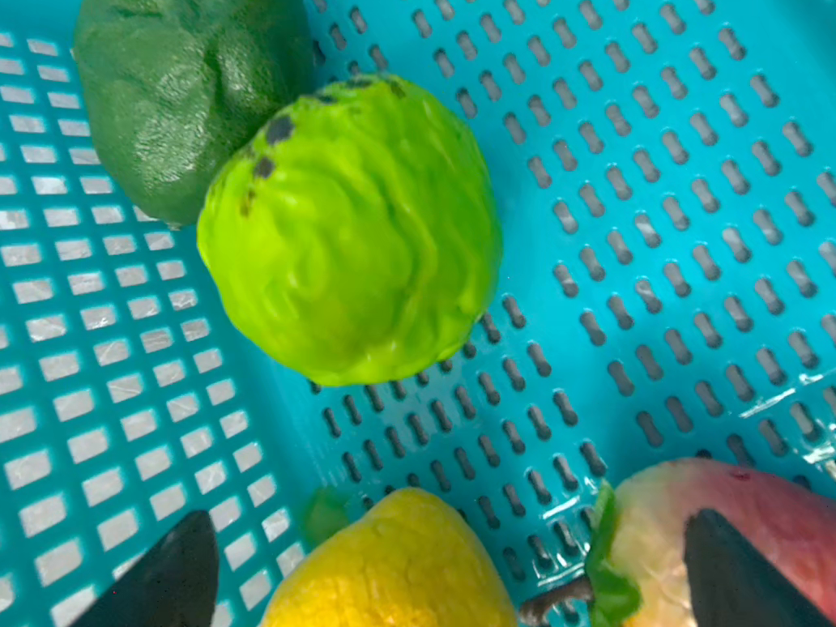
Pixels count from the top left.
- Suppose two grippers wait at opposite side edges of the image. Which one, right or left, has the longer reach to the red fruit @ (811, 540)?
- Left.
- In image pixels, stepping by dx = x of the bright green fruit @ (350, 232) minus x of the red fruit @ (811, 540) moves you which way, right or left?
- Left.
- If the camera were centred on the dark green fruit @ (185, 57) and should pan to centre the bright green fruit @ (350, 232), which pan direction would be an error, right or left?
- Left.
